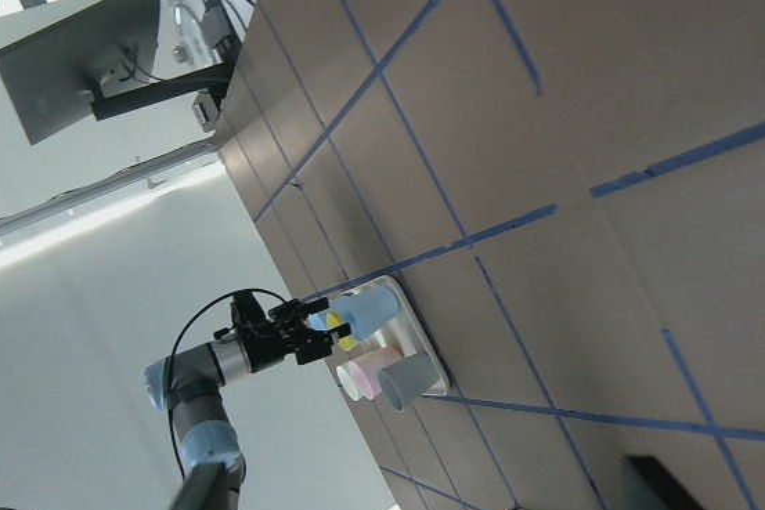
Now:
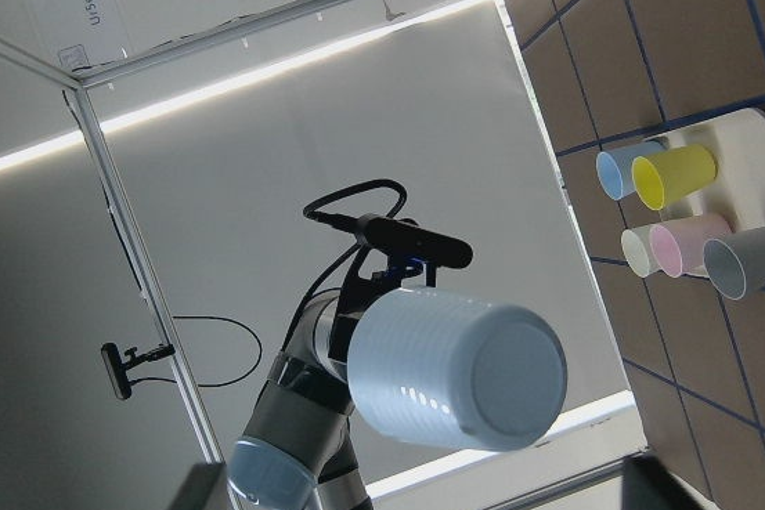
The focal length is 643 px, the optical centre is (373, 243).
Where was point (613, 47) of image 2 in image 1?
[307, 227]
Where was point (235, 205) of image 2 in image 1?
[8, 384]
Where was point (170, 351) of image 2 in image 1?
out of view
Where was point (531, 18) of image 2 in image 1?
[254, 201]
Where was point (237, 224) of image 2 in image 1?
[12, 404]
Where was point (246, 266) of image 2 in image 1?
[26, 446]
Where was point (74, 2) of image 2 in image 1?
out of view
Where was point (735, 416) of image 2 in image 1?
[448, 497]
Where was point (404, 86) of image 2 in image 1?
[173, 246]
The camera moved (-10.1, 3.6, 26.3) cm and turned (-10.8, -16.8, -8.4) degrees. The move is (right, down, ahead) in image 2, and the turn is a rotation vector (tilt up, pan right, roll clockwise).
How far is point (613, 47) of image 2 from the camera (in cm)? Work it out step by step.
Match in image 1: (307, 227)
Lens distortion: small
With the camera's turn undone = (307, 227) rotated by (10.8, 16.8, 8.4) degrees = (510, 106)
Shift in x = 510 - 613 = -103 px
Pixels from centre = 510 - 373 = 137 px
Depth = (focal length * move right - pixels from centre * move ahead) / shift = (643 * (-10.1) - 137 * 26.3) / (-103) = (-6494.3 - 3603.1) / (-103) = -10097.4 / (-103) = 98.0 cm
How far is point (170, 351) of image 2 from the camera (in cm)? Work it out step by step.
Match in image 1: out of view, so can't triangulate
Depth ≈ 137.4 cm
